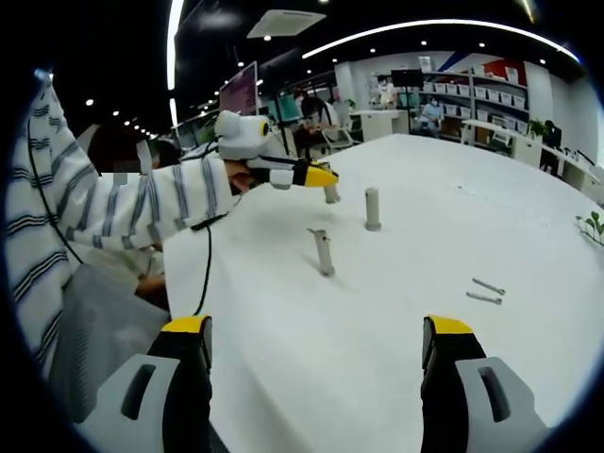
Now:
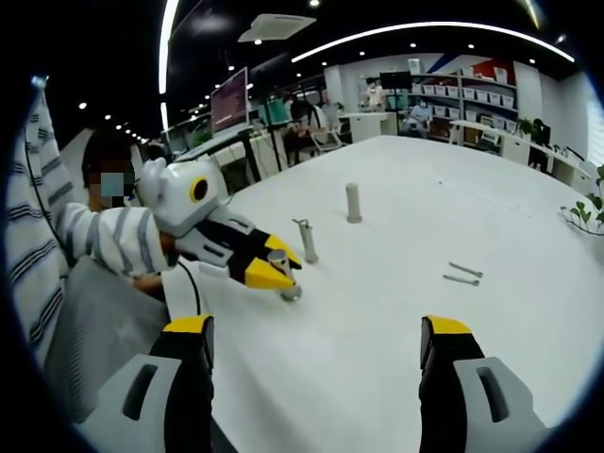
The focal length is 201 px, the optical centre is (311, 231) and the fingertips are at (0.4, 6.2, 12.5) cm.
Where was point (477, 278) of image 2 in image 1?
[499, 296]
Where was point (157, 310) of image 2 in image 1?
[159, 317]
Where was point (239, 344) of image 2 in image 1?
[243, 349]
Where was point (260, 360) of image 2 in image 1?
[264, 363]
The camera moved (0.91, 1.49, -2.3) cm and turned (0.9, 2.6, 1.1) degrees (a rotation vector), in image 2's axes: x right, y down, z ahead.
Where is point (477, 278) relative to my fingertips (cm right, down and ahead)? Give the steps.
Same point in image 1: (499, 296)
Lens distortion: too large to triangulate
Estimated depth ~ 18.3 cm
Right of the camera ~ 20.8 cm
Down from the camera ~ 6.0 cm
From the fingertips = (right, down, depth) - fingertips = (20.8, 6.0, 18.3) - (0.4, 6.2, 12.5) = (20.4, -0.2, 5.8) cm
Between the fingers? no
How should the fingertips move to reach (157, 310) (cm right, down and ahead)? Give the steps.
Same point in image 1: (159, 317)
Lens distortion: too large to triangulate
Estimated depth ~ 22.0 cm
Right of the camera ~ -23.4 cm
Down from the camera ~ 12.0 cm
From the fingertips = (right, down, depth) - fingertips = (-23.4, 12.0, 22.0) - (0.4, 6.2, 12.5) = (-23.8, 5.8, 9.5) cm
Between the fingers? no
